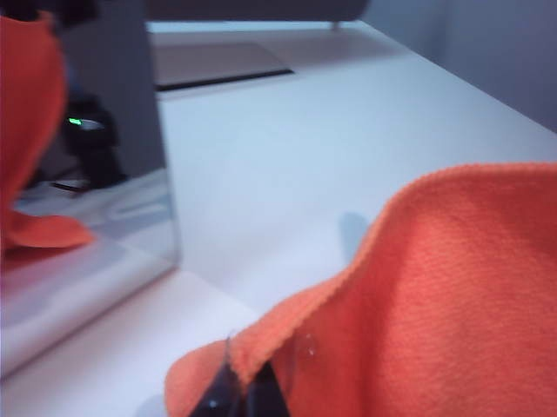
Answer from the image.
Is the spot at column 239, row 89 or is the spot at column 358, row 215 the farther one from the camera? spot at column 239, row 89
What distance separates the spot at column 382, row 34 from the spot at column 95, row 329? Answer in inches. Digits only. 40.8
depth from camera for the spot at column 382, row 34
Answer in inches. Digits only. 41.1
Work out whether the spot at column 226, row 141 or the spot at column 171, row 307 is the more distant one. spot at column 226, row 141
How far is the spot at column 517, row 231 from where the picture was taken? Answer in inches. Digits only. 4.9
need distance the spot at column 358, row 215 to the spot at column 517, row 231
Answer in inches. Digits only. 11.0
Estimate how far from the lens the spot at column 95, row 329 is. Answer in inches. Digits only. 9.2
